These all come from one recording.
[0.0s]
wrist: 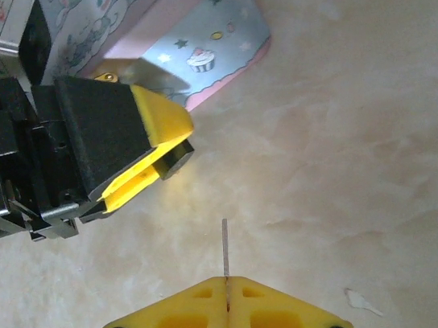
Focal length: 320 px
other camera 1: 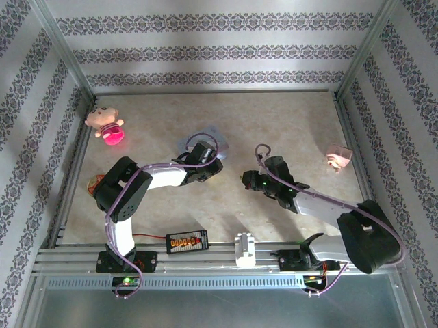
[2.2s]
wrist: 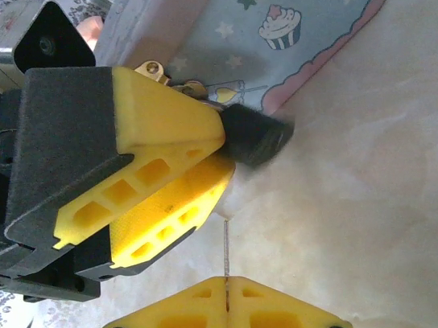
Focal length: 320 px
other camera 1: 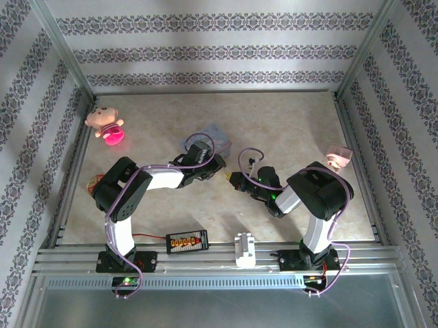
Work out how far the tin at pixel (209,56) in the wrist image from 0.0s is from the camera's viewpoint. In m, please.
Looks like 0.179 metres.

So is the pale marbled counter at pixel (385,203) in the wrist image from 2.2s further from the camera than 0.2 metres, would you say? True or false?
False.

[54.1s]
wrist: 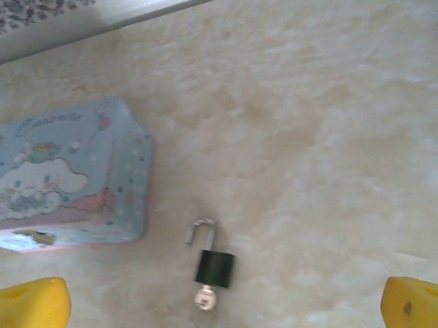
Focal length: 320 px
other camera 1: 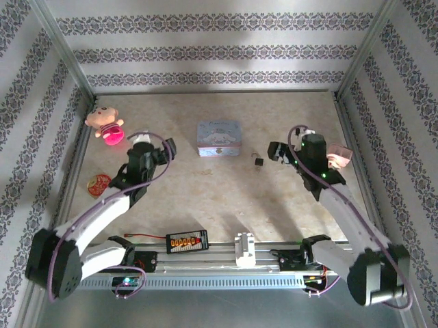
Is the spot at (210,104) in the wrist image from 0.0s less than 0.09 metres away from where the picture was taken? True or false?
False.

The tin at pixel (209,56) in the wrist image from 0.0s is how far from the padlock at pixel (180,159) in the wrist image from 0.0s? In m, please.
Best guess: 0.061 metres.

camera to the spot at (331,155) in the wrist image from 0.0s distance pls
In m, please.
About 0.154 metres.

